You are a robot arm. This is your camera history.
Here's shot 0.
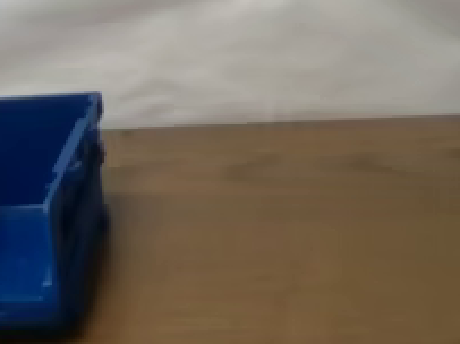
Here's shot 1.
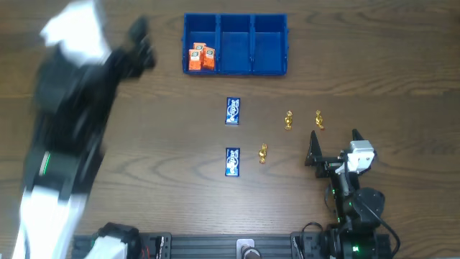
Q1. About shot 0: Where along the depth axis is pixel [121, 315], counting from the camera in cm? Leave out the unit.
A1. 40

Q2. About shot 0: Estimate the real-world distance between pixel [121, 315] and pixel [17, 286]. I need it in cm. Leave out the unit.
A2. 7

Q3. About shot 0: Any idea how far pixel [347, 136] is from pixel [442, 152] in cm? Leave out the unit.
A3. 7

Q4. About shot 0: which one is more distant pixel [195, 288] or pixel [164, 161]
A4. pixel [164, 161]

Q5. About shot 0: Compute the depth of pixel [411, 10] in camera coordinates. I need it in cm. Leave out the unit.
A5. 58

